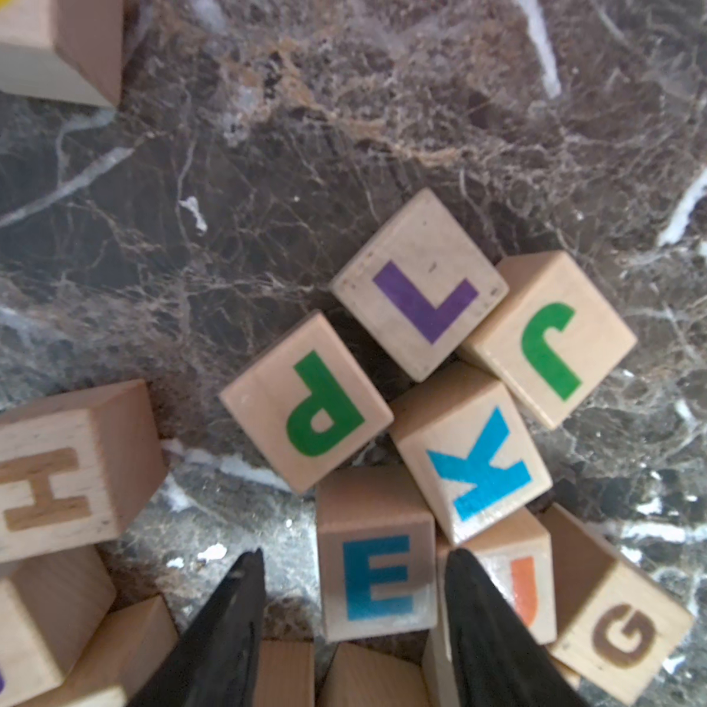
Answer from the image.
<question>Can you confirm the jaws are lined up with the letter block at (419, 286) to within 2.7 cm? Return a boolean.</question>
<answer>false</answer>
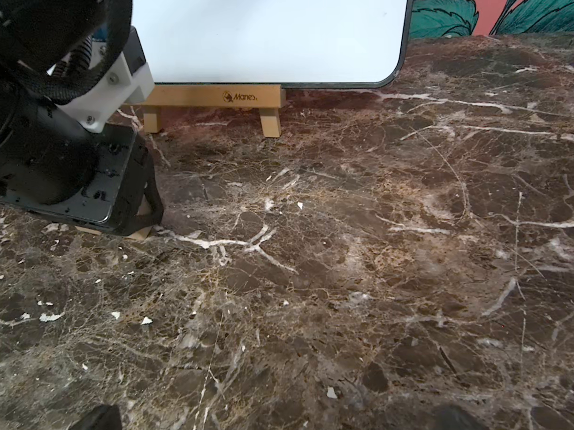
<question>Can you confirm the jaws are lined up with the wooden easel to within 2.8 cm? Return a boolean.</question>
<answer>false</answer>
